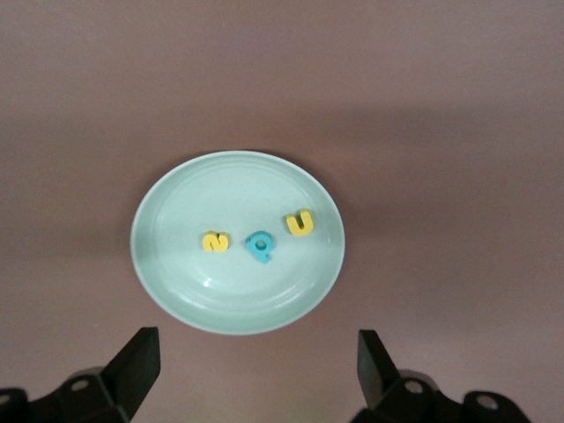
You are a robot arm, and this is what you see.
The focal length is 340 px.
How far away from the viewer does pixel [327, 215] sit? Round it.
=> I'd say 32 centimetres.
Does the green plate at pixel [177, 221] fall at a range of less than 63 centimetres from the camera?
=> Yes
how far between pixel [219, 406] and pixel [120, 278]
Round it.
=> Around 22 centimetres, point to point.
